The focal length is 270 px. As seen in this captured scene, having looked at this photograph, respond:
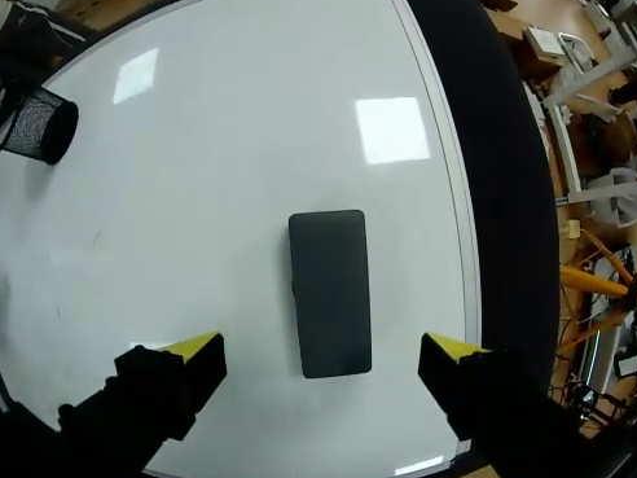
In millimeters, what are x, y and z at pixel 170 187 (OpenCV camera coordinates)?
(-125, -44, 204)

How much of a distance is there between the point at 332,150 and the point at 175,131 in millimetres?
139

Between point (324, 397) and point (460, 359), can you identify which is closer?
point (460, 359)

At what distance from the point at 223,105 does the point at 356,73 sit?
11.8cm

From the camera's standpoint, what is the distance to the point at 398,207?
203 millimetres

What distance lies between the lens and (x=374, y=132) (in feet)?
0.666

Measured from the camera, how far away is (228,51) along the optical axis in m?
0.203

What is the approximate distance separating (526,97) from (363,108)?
0.652 feet

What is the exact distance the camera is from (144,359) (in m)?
0.064

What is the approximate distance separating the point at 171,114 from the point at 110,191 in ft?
0.309

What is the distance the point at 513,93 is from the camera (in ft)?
0.668

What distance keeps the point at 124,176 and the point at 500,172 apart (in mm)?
347

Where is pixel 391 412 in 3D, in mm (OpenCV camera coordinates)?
(66, 157, 205)

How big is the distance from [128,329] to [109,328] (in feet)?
0.098

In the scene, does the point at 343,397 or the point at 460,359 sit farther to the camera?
the point at 343,397

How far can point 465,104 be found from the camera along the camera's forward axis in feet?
0.668

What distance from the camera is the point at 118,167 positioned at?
0.668ft

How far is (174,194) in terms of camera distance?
20.4cm

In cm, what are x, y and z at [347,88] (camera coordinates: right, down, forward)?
(2.5, -12.6, 20.3)

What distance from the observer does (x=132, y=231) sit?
204mm
